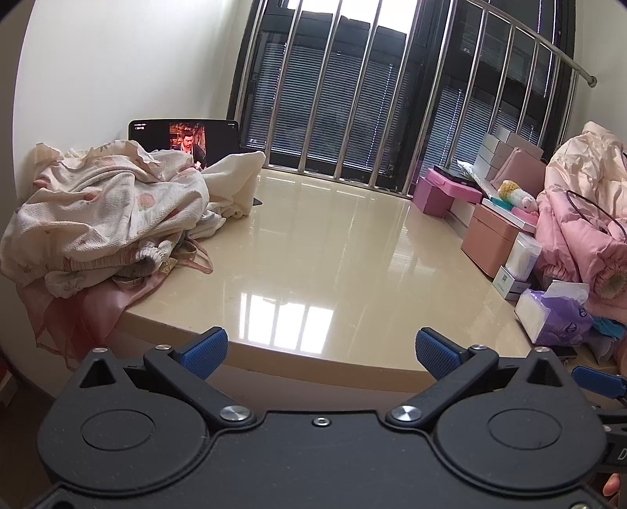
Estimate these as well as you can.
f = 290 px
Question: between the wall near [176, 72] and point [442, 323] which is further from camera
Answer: The wall near [176, 72]

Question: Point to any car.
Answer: I don't see any car in this image.

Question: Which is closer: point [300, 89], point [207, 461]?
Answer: Point [207, 461]

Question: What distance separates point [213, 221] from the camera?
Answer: Approximately 0.470m

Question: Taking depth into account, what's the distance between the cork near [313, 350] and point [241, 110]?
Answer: There isn't a cork in this view.

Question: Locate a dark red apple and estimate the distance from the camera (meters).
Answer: I can't tell, because I don't see any dark red apple.

